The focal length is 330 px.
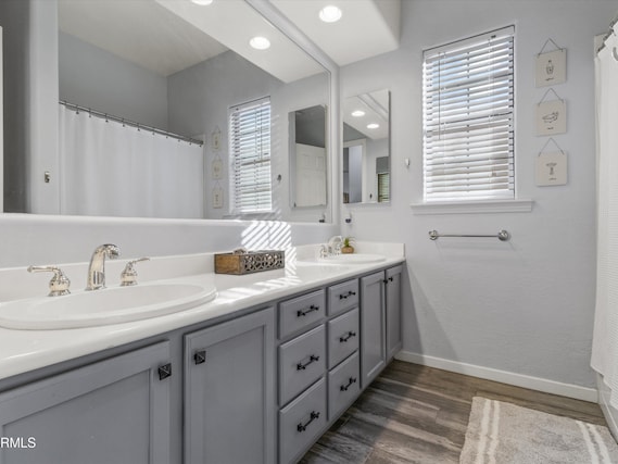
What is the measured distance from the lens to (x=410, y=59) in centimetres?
245

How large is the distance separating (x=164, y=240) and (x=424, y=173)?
181 centimetres

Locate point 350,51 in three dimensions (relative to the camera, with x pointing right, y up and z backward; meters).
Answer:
(0.32, 1.39, -2.56)

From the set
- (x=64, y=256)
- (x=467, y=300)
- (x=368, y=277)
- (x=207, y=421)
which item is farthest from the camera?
(x=467, y=300)

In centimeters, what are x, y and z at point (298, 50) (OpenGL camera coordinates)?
(-8, 127, -233)

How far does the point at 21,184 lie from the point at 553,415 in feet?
8.50

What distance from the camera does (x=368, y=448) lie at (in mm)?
1523

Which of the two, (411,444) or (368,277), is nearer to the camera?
(411,444)

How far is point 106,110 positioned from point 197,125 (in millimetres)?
390

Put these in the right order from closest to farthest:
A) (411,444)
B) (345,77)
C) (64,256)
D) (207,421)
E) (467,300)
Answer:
(207,421) < (64,256) < (411,444) < (467,300) < (345,77)

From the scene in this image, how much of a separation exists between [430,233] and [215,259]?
1.52m

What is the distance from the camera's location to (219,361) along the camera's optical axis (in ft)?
3.15

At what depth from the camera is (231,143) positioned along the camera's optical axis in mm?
1735

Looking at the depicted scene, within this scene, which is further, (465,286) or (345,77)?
(345,77)

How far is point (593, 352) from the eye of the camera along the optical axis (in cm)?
180

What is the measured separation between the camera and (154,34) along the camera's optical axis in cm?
140

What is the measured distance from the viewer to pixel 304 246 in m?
2.36

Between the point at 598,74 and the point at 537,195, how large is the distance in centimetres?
68

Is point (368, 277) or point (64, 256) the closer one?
point (64, 256)

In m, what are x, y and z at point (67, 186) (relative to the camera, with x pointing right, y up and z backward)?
(-0.83, 0.16, -1.13)

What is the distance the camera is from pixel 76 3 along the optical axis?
3.76ft

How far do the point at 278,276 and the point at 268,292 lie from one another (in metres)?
0.42

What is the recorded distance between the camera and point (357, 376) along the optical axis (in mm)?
1801
